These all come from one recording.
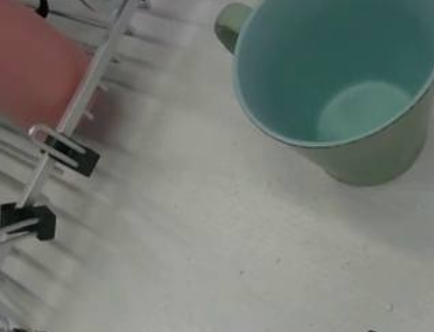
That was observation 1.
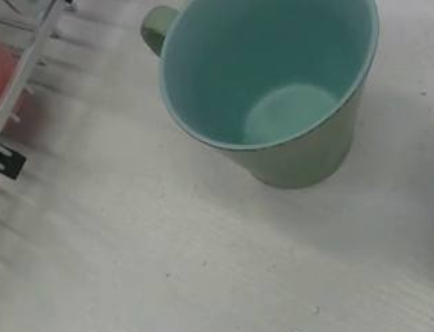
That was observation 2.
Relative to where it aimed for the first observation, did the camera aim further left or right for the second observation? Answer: right
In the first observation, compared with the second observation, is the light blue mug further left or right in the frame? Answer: right
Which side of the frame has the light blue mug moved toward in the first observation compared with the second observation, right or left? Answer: right
